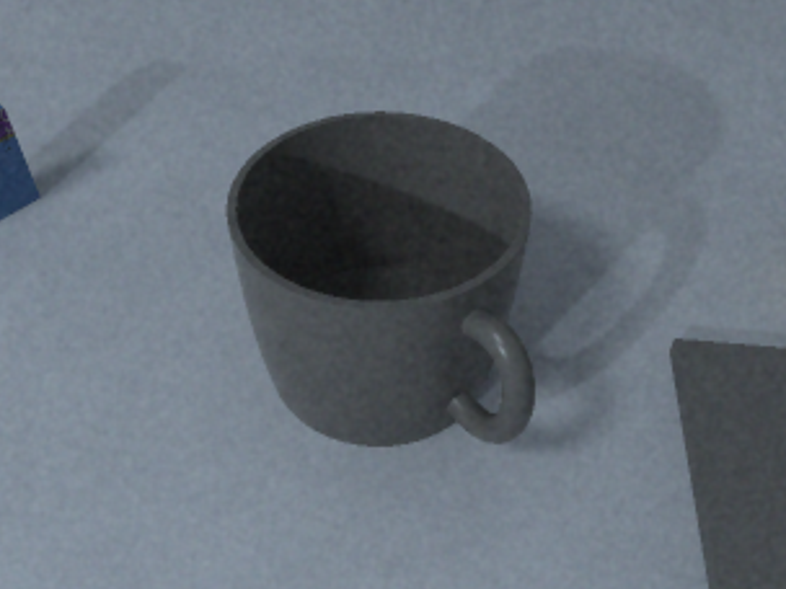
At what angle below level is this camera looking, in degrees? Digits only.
46
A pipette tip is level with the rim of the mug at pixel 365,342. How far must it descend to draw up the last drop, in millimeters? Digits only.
70
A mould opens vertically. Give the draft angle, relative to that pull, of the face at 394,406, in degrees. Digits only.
5
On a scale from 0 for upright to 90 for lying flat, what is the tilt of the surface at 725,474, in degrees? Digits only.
90
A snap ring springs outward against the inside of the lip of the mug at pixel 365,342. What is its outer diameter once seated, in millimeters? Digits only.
91
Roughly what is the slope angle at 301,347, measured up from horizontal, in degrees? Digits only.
88
